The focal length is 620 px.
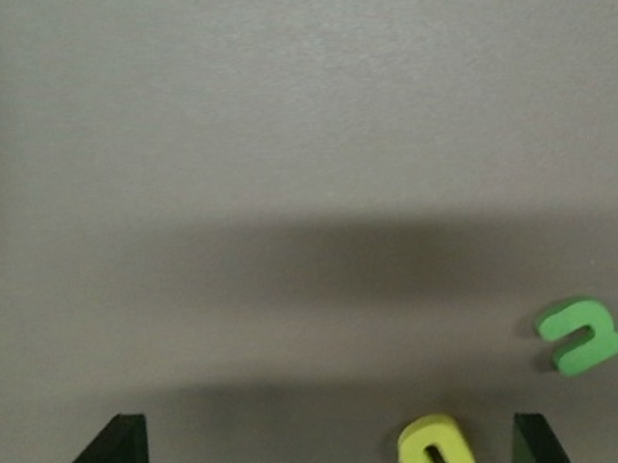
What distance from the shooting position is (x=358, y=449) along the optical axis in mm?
228

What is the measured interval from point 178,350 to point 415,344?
0.09 meters

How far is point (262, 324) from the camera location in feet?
0.74

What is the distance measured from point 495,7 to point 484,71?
0.02 m

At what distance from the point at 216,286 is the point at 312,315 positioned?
0.04 meters

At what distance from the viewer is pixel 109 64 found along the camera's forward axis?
0.708 ft

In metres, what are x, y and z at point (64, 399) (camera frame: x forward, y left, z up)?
(0.235, 0.087, -0.060)

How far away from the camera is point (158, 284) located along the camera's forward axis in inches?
8.89

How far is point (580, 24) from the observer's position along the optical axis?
0.20 m

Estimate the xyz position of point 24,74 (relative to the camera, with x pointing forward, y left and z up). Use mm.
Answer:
(219, 97, 54)

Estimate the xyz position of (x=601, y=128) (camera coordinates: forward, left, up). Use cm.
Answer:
(20.4, -10.1, 3.6)

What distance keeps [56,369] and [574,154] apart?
199 millimetres

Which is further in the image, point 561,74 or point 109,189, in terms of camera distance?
point 109,189

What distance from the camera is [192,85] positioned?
8.44 inches

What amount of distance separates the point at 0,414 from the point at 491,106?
20.7 centimetres

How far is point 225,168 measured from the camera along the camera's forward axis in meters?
0.22

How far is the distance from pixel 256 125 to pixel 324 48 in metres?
0.04

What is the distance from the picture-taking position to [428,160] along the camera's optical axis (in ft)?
0.69

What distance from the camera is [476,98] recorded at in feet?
0.68

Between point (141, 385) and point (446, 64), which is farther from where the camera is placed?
point (141, 385)
